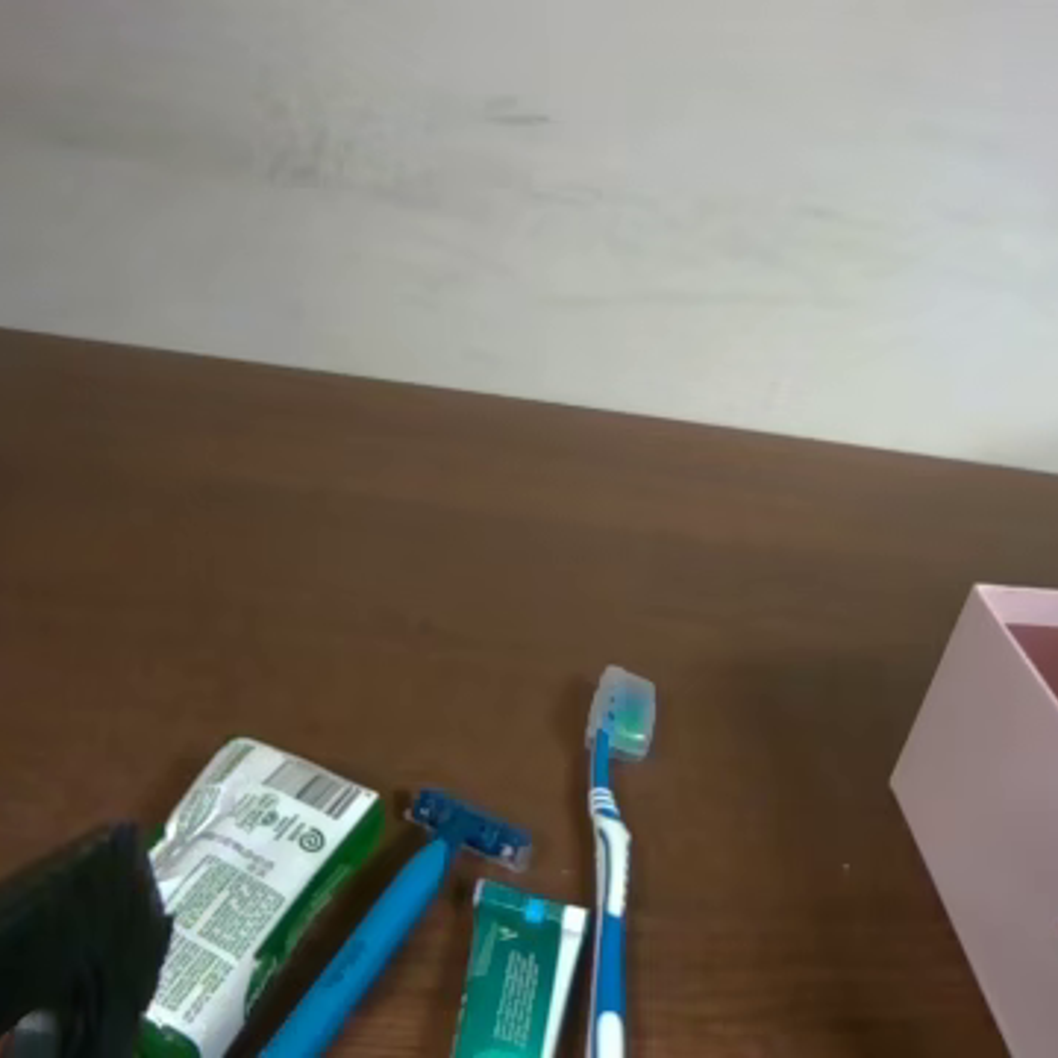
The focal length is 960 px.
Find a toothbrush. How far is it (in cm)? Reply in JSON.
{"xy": [621, 709], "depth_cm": 35.6}
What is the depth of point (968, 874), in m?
0.302
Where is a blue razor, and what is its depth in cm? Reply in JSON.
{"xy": [465, 827], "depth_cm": 30.0}
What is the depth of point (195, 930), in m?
0.230
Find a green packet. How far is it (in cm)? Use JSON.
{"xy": [268, 833], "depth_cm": 25.8}
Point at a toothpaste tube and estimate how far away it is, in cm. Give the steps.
Position in the image: (530, 930)
Edges: (470, 968), (569, 981)
Span in the image = √((569 − 470)² + (981 − 968)²) = 100 px
True span ≈ 2.7 cm
Depth = focal length × true span / span in the image = 960 × 2.7 / 100 = 25.9 cm
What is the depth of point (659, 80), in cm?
53.2
